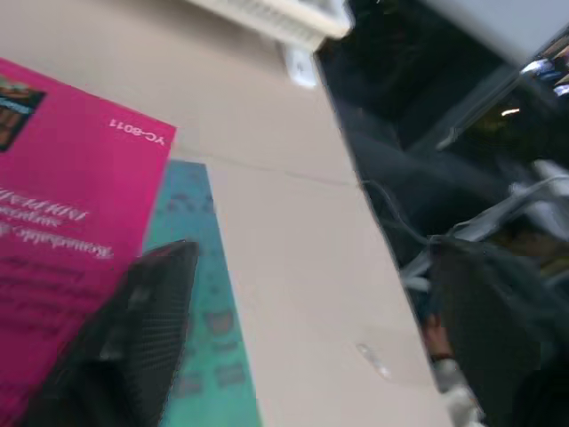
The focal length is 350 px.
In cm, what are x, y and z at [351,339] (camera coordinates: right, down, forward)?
(5.6, 9.6, 26.6)

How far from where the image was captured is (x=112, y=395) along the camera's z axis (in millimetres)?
60

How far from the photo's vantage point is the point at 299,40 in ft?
1.230

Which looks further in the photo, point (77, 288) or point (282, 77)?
point (282, 77)

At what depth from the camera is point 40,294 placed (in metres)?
0.091

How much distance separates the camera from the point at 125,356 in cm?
6.0

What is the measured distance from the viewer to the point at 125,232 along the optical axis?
0.386ft

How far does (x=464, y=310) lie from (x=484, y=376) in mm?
15

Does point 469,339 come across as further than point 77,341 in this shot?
Yes

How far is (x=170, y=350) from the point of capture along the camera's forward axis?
77 millimetres

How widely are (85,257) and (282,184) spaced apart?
0.237 meters

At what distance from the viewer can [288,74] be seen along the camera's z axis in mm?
470

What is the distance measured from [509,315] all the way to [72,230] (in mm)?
115

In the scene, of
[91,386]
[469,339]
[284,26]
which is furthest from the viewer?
[284,26]

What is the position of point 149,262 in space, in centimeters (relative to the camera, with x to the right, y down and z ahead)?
(-2.9, 1.1, 7.9)

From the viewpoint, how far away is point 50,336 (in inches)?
3.40

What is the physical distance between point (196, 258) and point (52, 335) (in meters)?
0.039

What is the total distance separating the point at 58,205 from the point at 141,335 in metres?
0.068

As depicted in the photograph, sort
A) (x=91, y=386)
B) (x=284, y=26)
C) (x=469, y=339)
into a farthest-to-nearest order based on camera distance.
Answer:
(x=284, y=26), (x=469, y=339), (x=91, y=386)

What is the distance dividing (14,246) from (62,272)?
0.014 meters

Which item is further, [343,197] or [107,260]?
[343,197]

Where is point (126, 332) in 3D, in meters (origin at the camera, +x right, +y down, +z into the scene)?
(-0.026, 0.021, 0.062)

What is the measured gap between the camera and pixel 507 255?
0.079m
